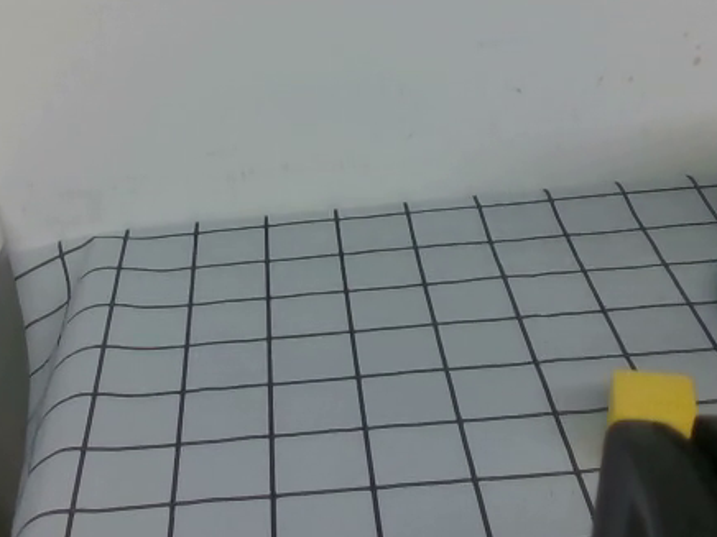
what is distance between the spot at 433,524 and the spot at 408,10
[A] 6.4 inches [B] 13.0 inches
[B]
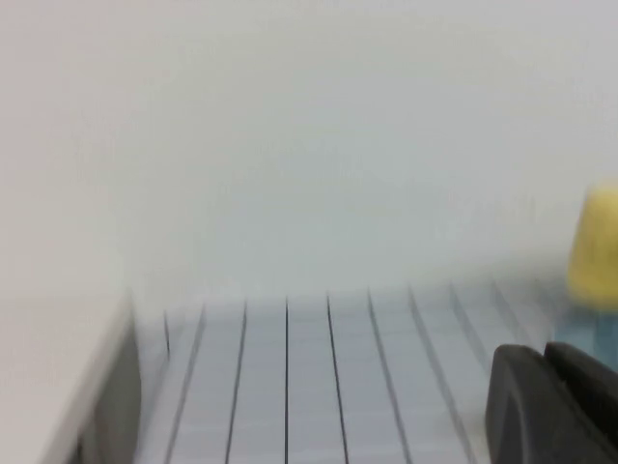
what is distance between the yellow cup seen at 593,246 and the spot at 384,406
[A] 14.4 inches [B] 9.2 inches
[B]
